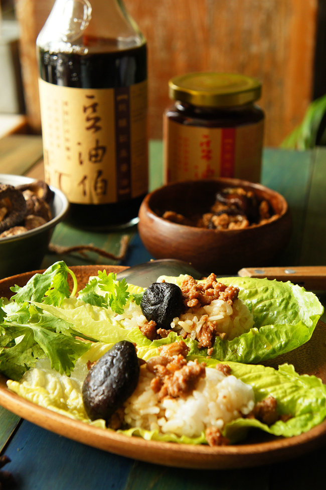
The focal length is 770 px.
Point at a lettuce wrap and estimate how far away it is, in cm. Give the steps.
Pixel: (270, 319)
Opposite edges: (131, 340), (322, 308)
Size in pixels = √((322 - 131)² + (340 - 308)²) = 194 px
Physical size ≈ 10.9 cm
Depth = focal length · physical size / size in pixels = 770 · 10.9 / 194 = 43.3 cm
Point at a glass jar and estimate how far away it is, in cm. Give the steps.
Pixel: (213, 128)
Opposite edges: (202, 178), (223, 73)
Size in pixels = √((223 - 202)² + (178 - 73)²) = 107 px
Physical size ≈ 8.2 cm
Depth = focal length · physical size / size in pixels = 770 · 8.2 / 107 = 59.0 cm
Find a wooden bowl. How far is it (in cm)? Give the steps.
Pixel: (212, 241)
Opposite edges: (140, 218), (289, 238)
Size in pixels = √((289 - 140)² + (238 - 218)²) = 150 px
Physical size ≈ 10.0 cm
Depth = focal length · physical size / size in pixels = 770 · 10.0 / 150 = 51.3 cm
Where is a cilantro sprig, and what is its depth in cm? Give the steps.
Pixel: (111, 291)
Opposite edges: (84, 288), (141, 298)
Size in pixels = √((141 - 84)² + (298 - 288)²) = 58 px
Physical size ≈ 3.4 cm
Depth = focal length · physical size / size in pixels = 770 · 3.4 / 58 = 45.1 cm
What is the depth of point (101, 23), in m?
0.58
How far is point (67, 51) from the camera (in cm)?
54.5
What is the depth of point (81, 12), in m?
0.56
